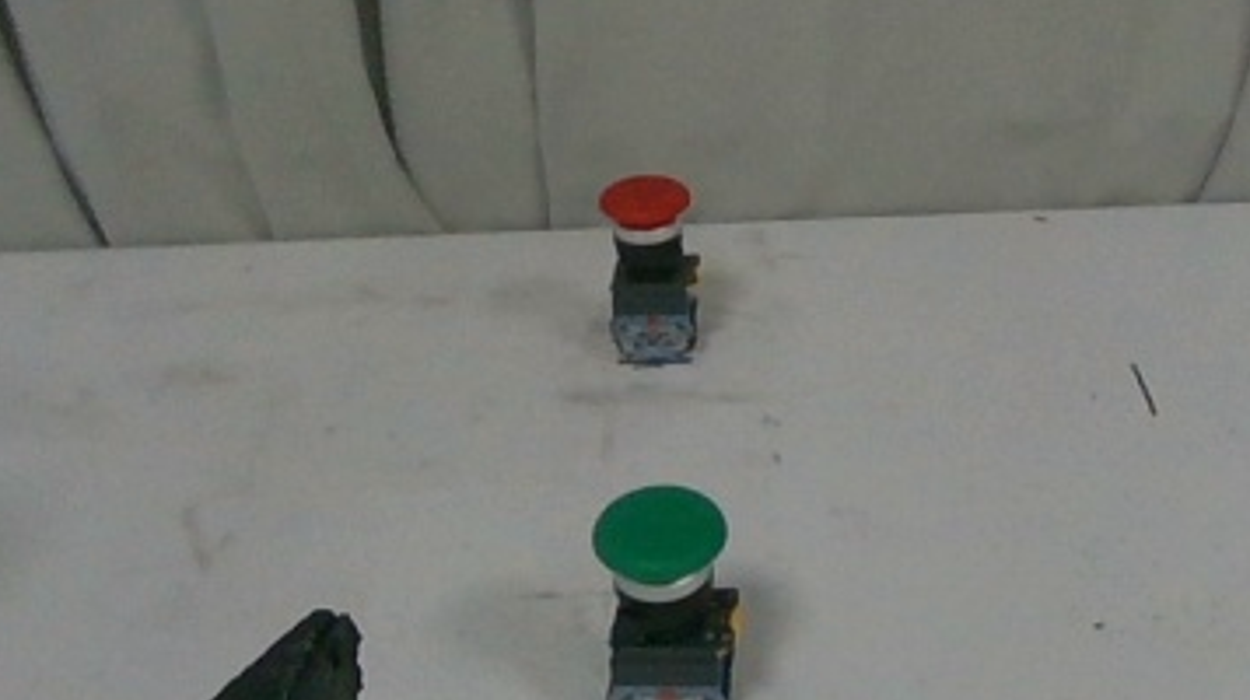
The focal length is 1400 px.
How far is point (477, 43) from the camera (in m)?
0.645
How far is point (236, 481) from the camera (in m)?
0.548
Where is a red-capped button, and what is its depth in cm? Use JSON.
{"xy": [639, 201], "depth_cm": 58.1}
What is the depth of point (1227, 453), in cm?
54.6
